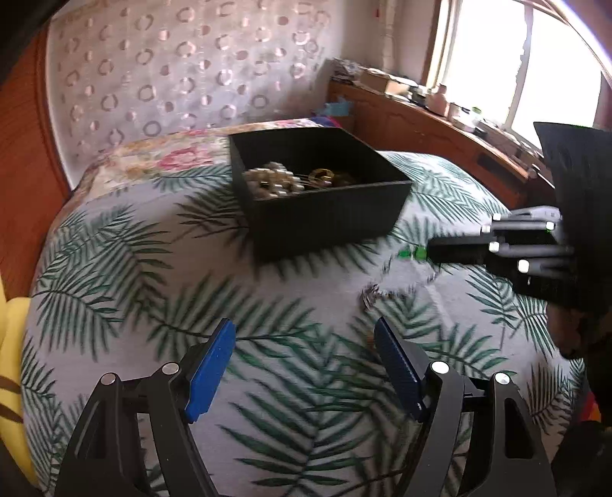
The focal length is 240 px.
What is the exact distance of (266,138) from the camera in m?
0.21

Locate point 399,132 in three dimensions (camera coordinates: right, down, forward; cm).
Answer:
(64.7, -88.2, 135.3)

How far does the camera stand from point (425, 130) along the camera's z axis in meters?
1.17

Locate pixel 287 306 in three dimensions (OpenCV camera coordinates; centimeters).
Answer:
(-1.2, 3.0, 15.1)

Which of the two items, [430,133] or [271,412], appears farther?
[430,133]

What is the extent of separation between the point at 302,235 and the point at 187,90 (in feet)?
6.46

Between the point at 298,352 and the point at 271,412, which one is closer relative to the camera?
the point at 271,412

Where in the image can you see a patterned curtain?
[173,77]

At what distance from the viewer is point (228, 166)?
0.876 ft

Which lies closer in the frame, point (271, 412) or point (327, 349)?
point (271, 412)

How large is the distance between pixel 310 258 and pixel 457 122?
1.50m

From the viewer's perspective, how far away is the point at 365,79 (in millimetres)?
1424

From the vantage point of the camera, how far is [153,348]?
0.12 meters

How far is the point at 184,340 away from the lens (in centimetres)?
12.6

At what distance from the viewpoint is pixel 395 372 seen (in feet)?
0.28

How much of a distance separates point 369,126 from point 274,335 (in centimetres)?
187.5

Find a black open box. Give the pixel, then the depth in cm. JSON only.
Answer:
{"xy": [325, 214], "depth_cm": 15.6}

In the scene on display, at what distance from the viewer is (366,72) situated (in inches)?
53.87

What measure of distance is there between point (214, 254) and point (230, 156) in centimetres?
9.2
